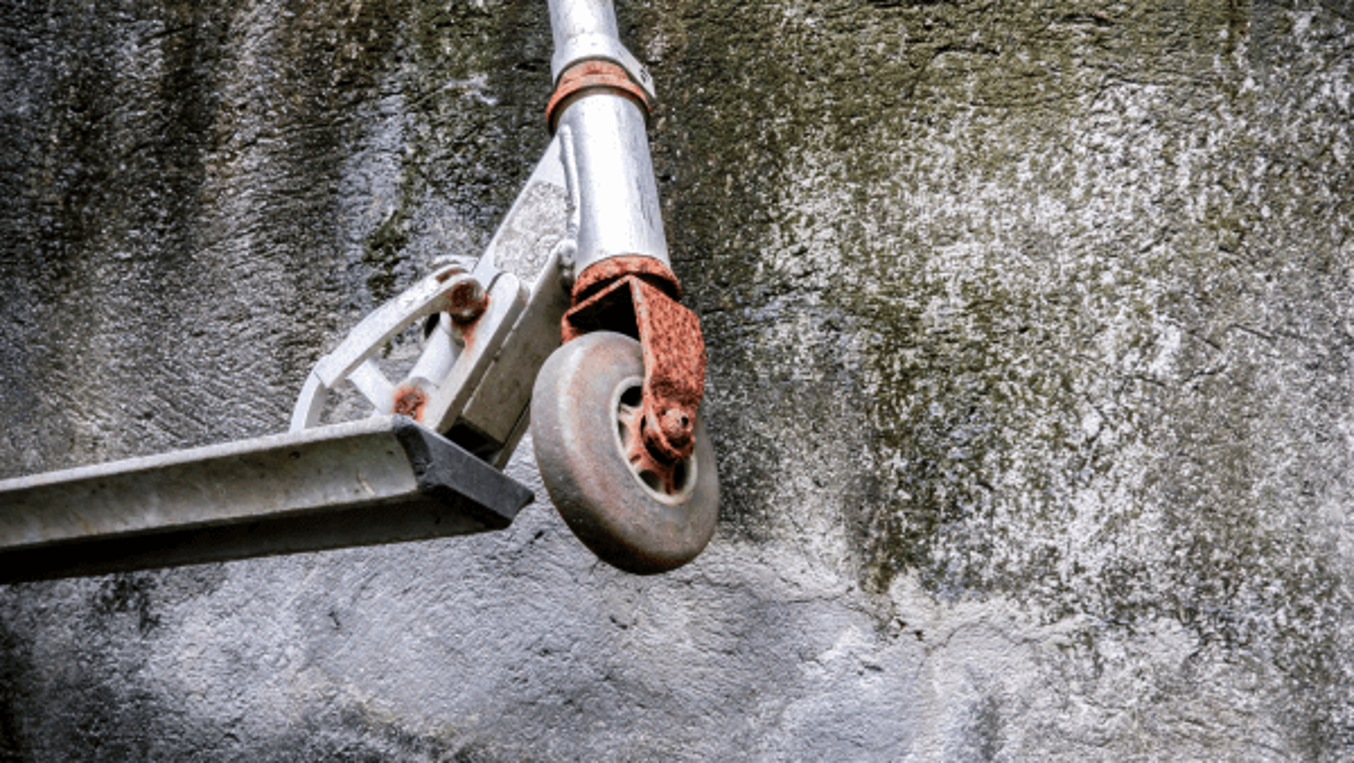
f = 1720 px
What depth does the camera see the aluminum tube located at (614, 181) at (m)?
That's 0.741 m.

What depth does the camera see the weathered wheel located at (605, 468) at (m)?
That's 0.661 m.

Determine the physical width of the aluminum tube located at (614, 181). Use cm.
Close to 3.3 cm.

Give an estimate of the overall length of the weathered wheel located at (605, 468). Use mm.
close to 96 mm

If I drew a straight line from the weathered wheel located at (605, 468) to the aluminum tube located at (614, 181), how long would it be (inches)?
About 5.7 in apart.

